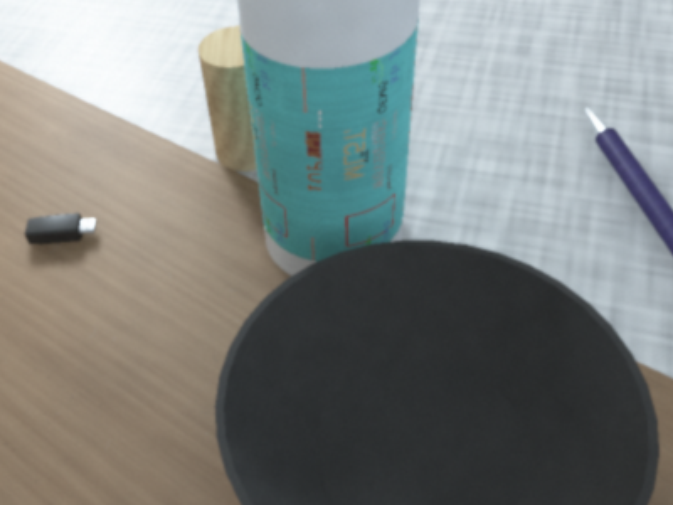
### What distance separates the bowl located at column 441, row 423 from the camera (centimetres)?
Approx. 28.1cm.

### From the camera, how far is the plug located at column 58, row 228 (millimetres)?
Approx. 347mm.

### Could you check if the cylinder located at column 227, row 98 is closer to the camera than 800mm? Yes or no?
Yes.

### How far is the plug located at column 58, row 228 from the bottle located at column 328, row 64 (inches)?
Approx. 6.6in.

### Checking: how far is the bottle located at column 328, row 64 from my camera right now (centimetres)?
Approx. 25.0cm.

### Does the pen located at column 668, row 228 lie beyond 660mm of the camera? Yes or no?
No.

